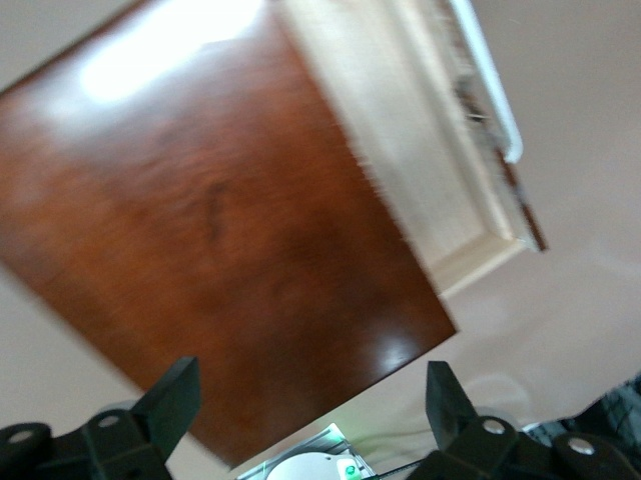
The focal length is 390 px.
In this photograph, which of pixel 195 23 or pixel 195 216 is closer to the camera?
pixel 195 23

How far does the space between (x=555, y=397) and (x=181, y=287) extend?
71.8 cm

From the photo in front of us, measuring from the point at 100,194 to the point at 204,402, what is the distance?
19.5 centimetres

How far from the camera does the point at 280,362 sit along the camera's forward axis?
13.32 inches

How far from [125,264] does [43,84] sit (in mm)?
127

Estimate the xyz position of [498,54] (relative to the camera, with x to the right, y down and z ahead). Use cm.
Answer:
(21.8, -23.7, 48.0)

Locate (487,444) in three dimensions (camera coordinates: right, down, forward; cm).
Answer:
(4.1, 5.1, 9.8)

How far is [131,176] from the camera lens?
0.871 feet

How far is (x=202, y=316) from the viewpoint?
311 millimetres

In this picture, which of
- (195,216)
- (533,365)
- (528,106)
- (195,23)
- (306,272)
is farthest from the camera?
(533,365)

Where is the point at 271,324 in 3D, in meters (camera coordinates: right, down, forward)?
(-0.043, 0.067, 0.324)

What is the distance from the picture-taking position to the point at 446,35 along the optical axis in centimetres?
32.0

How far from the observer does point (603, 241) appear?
0.61 metres

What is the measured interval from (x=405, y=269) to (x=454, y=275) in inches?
5.77

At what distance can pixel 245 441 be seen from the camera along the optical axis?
36.2 cm

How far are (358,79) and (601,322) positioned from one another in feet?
1.95

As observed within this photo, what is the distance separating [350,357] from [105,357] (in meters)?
0.20

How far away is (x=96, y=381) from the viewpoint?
1.812ft

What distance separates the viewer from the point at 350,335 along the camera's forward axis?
34.1cm

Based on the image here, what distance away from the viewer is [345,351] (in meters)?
0.35

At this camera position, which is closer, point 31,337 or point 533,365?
point 31,337

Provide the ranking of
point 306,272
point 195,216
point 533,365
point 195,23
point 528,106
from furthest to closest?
1. point 533,365
2. point 528,106
3. point 306,272
4. point 195,216
5. point 195,23
